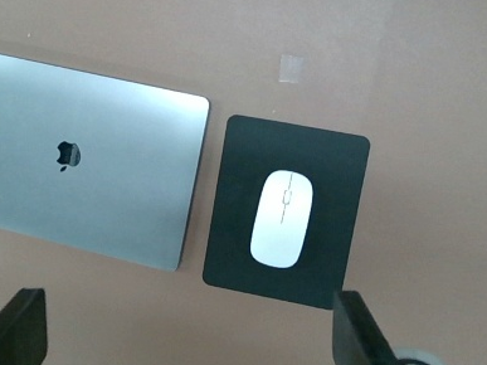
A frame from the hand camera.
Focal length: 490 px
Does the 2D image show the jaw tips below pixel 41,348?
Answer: no
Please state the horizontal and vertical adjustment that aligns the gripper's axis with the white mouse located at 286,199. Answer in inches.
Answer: 3.3 in to the right, 2.6 in down
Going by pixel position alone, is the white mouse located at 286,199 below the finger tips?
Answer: no
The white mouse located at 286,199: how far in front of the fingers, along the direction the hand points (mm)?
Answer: 390 mm
